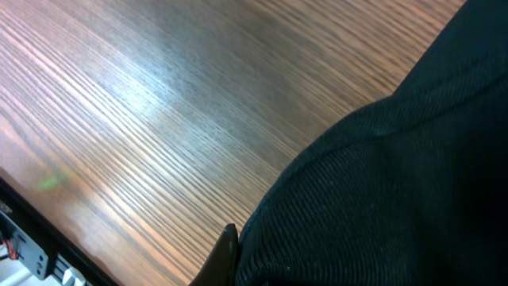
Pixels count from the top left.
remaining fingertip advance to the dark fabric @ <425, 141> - 5.0 cm
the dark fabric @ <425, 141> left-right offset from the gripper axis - 9.1 cm to the right
